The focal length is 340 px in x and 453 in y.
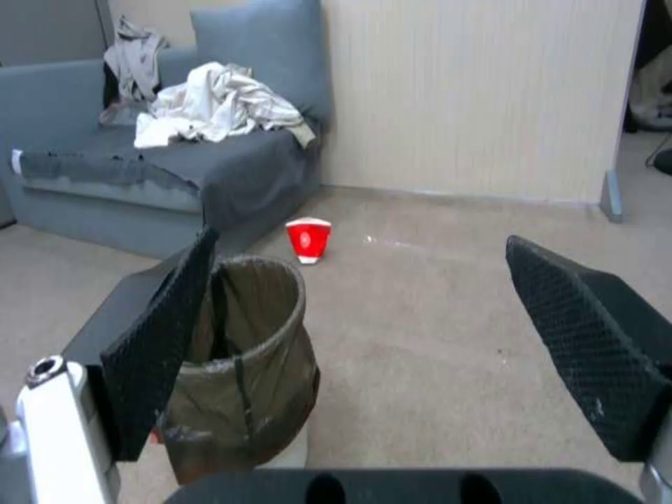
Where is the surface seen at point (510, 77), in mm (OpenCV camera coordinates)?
(672, -520, 1325)

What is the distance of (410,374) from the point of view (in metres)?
0.750

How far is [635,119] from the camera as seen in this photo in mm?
2094

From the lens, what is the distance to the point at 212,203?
1.047 meters

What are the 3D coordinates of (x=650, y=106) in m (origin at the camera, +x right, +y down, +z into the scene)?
(1.895, -0.680, 2.059)

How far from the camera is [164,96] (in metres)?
1.485

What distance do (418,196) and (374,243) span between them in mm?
433

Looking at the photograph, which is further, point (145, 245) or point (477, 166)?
point (477, 166)

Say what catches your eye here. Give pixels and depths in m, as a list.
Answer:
- can (246,365): 0.426 m

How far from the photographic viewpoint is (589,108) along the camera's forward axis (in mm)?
1266

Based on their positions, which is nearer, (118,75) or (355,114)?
(355,114)

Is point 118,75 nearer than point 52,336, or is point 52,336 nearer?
point 52,336

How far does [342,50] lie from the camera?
1.522m

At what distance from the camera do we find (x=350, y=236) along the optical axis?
129.6cm

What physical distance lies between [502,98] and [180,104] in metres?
1.330

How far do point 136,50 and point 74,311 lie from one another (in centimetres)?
120.9

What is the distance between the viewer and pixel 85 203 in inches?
53.14

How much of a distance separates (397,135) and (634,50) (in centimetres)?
85.9
